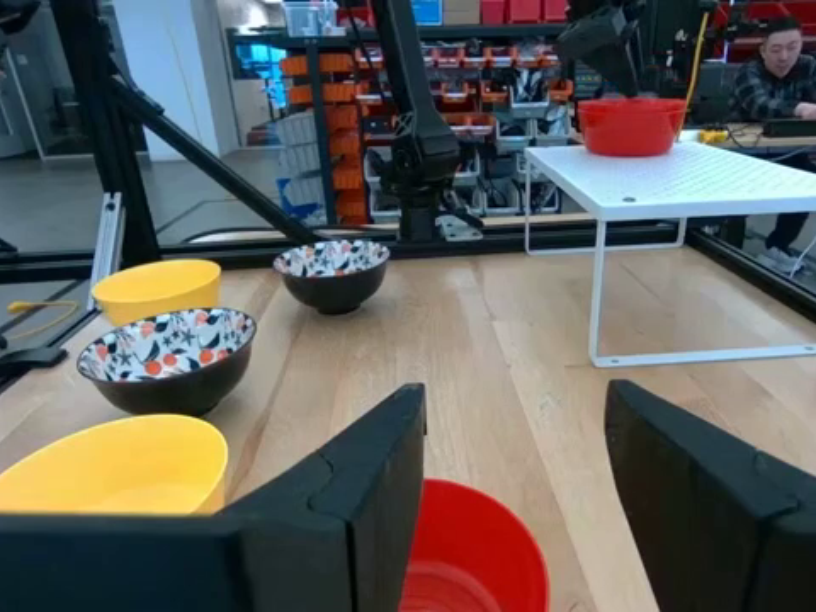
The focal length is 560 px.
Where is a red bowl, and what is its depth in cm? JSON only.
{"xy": [631, 126], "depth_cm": 60.7}
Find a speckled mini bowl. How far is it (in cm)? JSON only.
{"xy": [328, 291], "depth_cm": 54.4}
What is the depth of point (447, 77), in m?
2.182
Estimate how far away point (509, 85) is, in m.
2.211
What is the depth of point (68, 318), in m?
0.588
